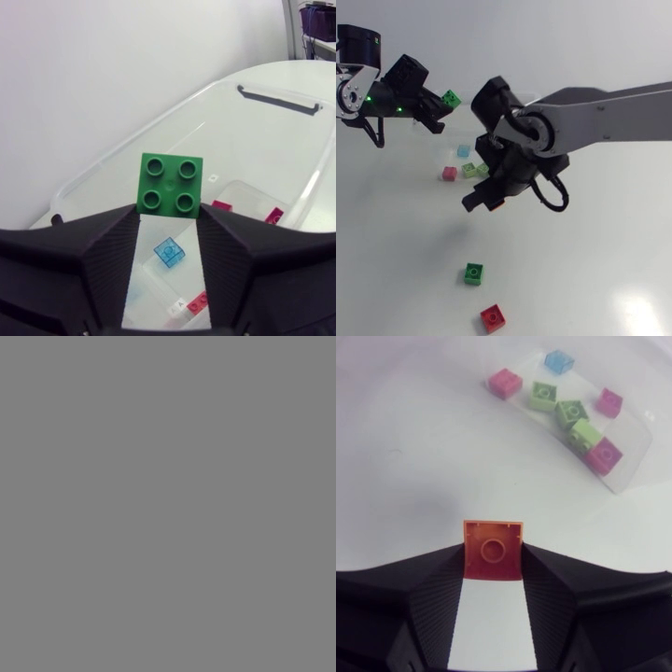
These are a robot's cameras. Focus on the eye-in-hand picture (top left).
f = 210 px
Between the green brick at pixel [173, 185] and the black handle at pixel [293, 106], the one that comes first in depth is the green brick.
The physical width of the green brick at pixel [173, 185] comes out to 3 cm.
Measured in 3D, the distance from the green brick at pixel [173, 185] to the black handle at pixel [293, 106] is 21 cm.
